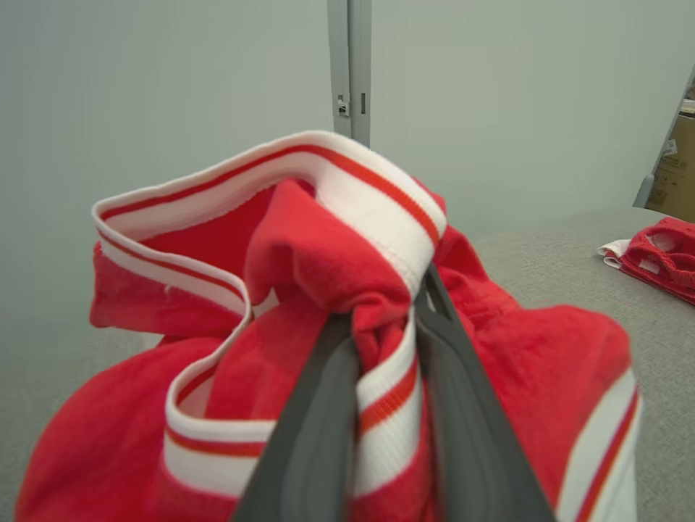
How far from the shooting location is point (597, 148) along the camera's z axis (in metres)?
0.76

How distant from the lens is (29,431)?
0.702ft

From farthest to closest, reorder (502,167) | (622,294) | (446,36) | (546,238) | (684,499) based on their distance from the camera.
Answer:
(502,167) > (446,36) > (546,238) > (622,294) > (684,499)

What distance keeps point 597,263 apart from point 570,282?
5.7 cm

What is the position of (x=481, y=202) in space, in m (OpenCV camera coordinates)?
(0.294, -0.129, 0.744)

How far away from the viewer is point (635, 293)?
297 mm

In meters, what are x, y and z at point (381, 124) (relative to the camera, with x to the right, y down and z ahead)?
(0.058, -0.236, 0.592)

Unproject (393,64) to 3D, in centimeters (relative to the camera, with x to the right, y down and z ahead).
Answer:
(7.3, -31.5, 54.5)

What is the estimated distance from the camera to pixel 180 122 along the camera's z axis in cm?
45.8

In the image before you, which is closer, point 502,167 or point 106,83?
point 106,83

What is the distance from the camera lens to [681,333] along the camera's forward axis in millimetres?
254

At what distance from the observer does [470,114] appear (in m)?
0.63

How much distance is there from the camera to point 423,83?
1.882 feet

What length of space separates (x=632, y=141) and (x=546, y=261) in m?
0.73

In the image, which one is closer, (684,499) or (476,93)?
(684,499)

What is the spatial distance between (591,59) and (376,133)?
478 millimetres

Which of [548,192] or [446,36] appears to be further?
[548,192]

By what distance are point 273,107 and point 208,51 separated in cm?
10.5

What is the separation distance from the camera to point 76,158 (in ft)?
1.39

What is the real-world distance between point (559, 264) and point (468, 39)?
0.43 meters

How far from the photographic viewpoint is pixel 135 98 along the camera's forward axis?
1.387 ft

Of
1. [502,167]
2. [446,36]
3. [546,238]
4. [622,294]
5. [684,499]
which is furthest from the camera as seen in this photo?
[502,167]

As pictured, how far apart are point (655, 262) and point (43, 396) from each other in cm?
49.7
